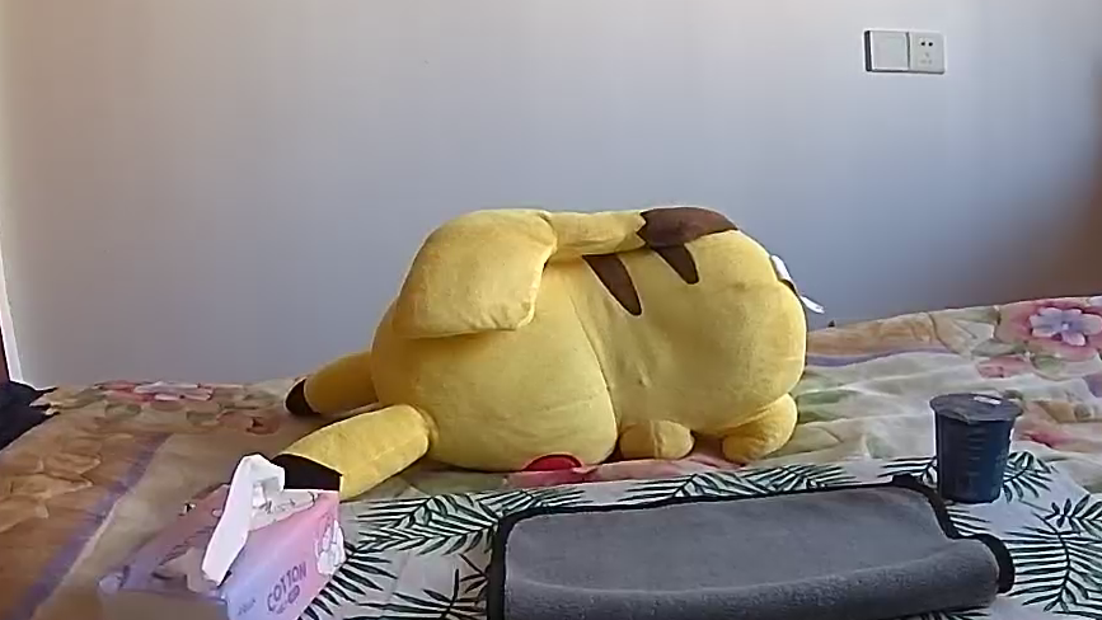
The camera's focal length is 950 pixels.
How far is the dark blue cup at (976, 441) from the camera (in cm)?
68.9
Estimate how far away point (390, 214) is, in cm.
174.4
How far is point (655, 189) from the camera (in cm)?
179.0
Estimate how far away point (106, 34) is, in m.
1.545
